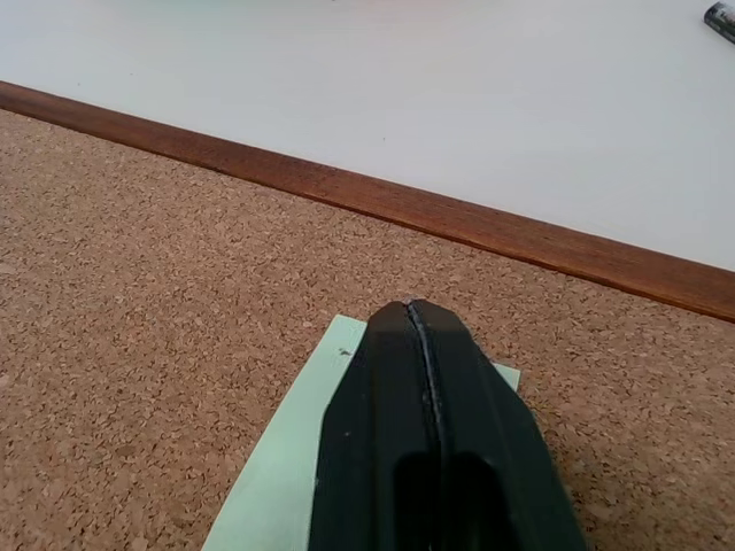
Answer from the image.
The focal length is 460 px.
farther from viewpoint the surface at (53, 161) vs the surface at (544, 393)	the surface at (53, 161)
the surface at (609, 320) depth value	4.7 in
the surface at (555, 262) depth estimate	5.3 in
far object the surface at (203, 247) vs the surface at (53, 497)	the surface at (203, 247)
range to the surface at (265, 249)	5.7 in
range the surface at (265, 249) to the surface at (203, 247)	0.8 in
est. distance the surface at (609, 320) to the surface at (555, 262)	0.9 in
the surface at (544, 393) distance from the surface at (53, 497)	4.4 in
